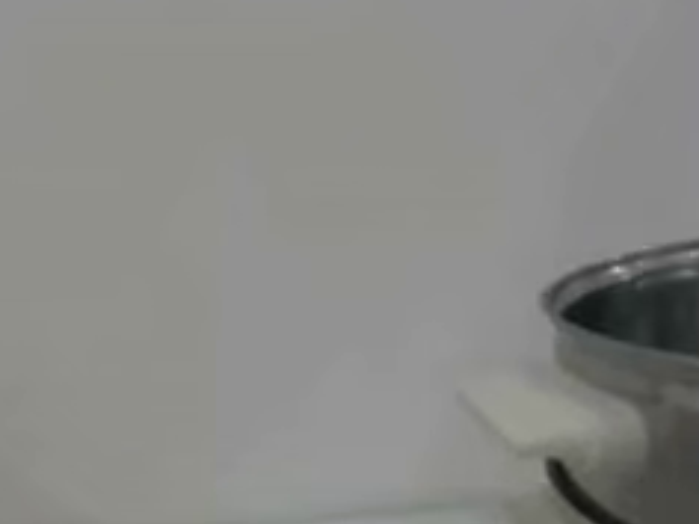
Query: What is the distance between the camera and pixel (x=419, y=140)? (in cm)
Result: 72.8 cm
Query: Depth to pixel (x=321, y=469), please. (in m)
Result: 0.752 m
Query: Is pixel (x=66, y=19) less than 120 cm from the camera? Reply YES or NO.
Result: YES
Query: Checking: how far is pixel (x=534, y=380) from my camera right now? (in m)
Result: 0.409 m
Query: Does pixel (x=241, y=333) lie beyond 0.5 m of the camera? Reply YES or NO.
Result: YES
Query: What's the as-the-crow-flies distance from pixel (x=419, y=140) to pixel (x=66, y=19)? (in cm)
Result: 26.7 cm
